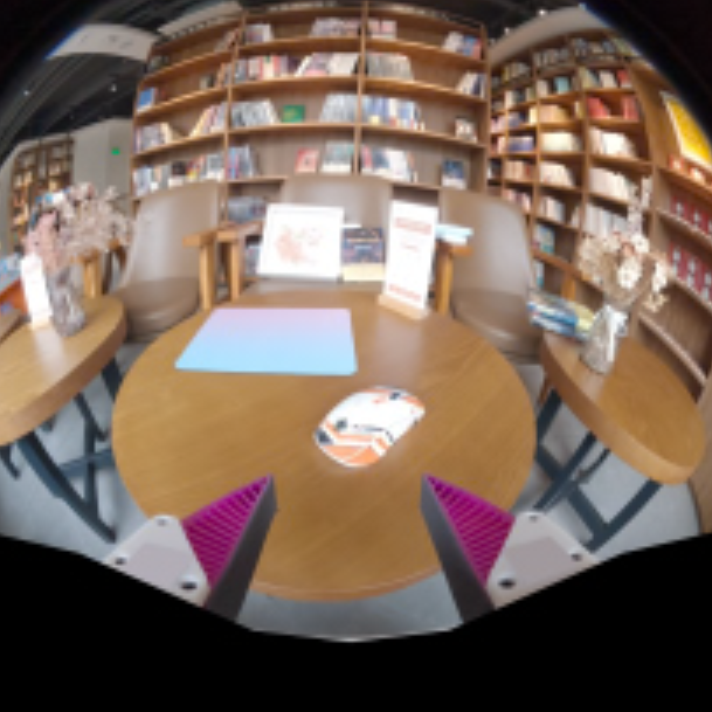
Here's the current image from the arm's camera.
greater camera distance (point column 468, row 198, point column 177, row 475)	Point column 468, row 198
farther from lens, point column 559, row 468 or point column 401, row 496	Point column 559, row 468
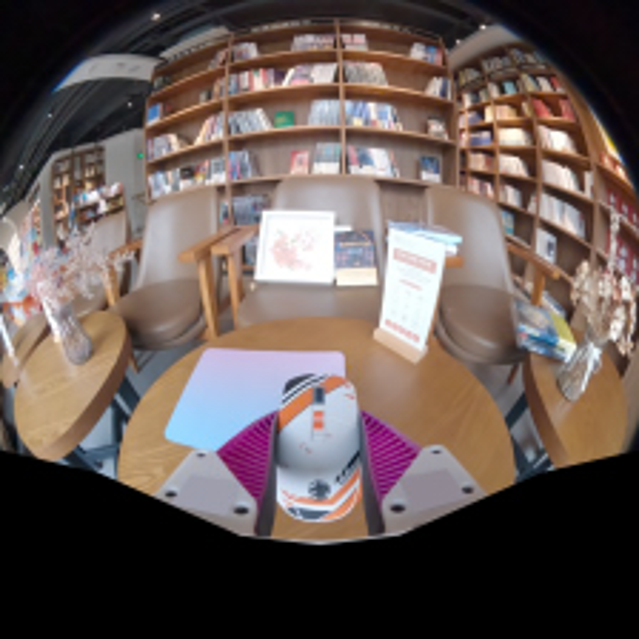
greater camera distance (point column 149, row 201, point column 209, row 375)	Point column 149, row 201
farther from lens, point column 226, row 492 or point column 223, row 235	Point column 223, row 235
